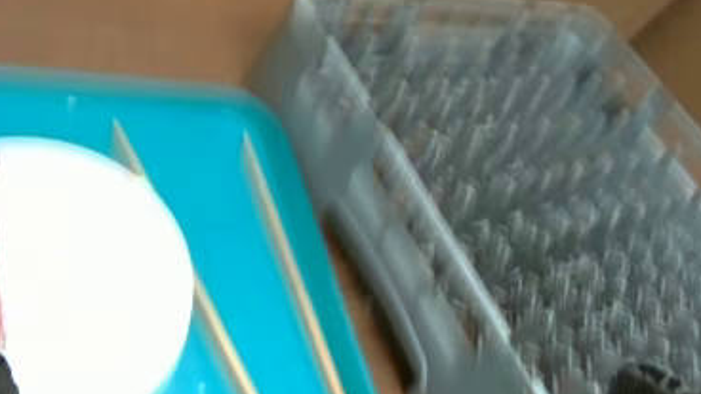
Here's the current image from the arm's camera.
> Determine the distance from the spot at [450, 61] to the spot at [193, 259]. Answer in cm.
About 39 cm apart.
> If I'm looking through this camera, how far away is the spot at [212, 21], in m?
0.58 m.
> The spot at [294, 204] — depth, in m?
It's roughly 0.49 m from the lens.
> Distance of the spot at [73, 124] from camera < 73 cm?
yes
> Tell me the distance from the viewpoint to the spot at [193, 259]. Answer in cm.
42 cm or so.
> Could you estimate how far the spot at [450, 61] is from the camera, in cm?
The depth is 68 cm.
